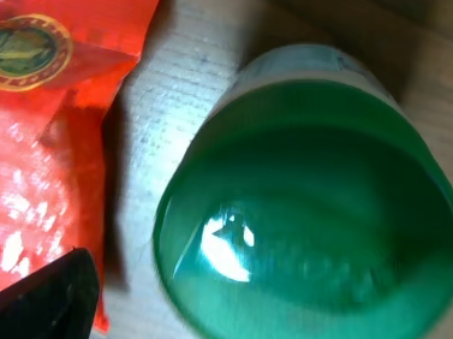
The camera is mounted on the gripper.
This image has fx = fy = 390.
Prompt: what depth is the green Knorr lid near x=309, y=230 at
Response: 75 millimeters

Prompt: What planar nudge makes the fingers point straight at the green Knorr lid?
Response: right 5 millimeters, up 23 millimeters

